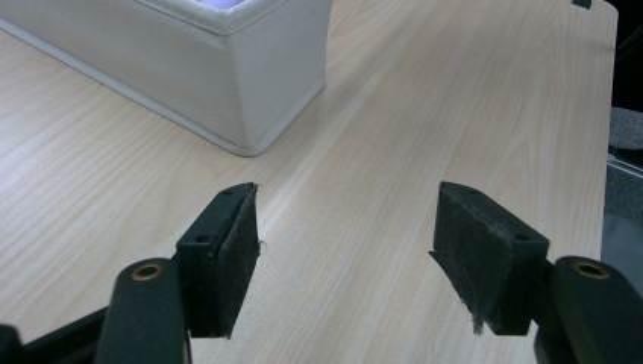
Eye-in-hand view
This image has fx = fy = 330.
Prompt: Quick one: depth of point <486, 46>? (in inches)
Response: Its depth is about 13.1in.

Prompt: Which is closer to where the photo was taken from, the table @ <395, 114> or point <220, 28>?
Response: Point <220, 28>.

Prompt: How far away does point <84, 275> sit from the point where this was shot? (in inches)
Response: Roughly 7.0in.

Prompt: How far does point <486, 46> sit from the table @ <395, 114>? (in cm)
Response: Roughly 15.2cm.

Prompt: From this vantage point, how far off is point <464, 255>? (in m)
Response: About 0.089m.

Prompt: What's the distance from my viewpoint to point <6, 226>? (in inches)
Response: It's 7.4in away.

